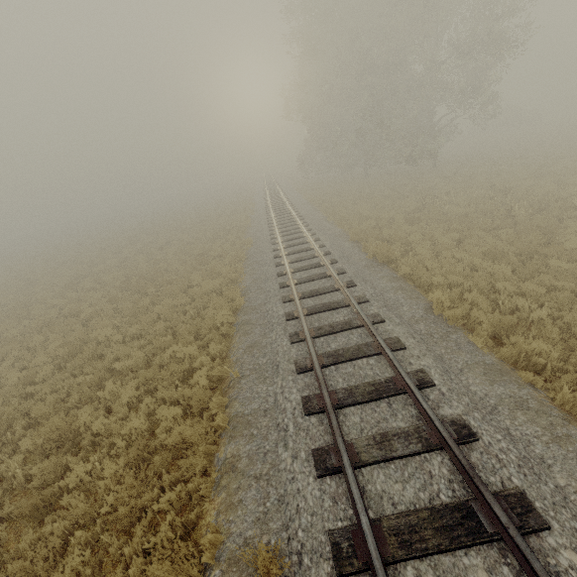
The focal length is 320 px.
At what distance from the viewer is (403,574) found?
11.9 ft

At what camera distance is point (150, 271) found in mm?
17996

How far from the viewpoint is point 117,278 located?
61.7ft

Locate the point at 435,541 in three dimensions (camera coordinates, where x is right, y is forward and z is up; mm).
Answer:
(1718, 3801, -2962)

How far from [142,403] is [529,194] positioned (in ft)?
64.7

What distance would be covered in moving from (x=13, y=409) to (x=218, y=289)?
7772 mm

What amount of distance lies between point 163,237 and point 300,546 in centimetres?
2747

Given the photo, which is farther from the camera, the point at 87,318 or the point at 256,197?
the point at 256,197

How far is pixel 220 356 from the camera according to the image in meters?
9.37

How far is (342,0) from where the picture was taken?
26.4 meters

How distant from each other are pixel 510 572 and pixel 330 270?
29.5ft

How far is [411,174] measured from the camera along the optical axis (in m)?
29.0

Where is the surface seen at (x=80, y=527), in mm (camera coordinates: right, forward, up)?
(-3686, 5607, -4240)

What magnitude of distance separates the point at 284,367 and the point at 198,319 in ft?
17.1

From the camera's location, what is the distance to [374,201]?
22.9m

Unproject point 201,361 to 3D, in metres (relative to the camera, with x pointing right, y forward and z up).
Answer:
(-2.49, 9.05, -2.08)

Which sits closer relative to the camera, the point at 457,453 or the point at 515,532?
the point at 515,532

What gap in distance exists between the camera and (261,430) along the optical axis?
606 cm

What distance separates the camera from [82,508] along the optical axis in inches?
217

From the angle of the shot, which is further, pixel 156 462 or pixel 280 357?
pixel 280 357

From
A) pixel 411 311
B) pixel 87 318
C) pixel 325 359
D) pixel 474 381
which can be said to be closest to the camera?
pixel 474 381

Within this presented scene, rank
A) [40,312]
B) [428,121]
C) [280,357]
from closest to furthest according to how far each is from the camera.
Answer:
1. [280,357]
2. [40,312]
3. [428,121]
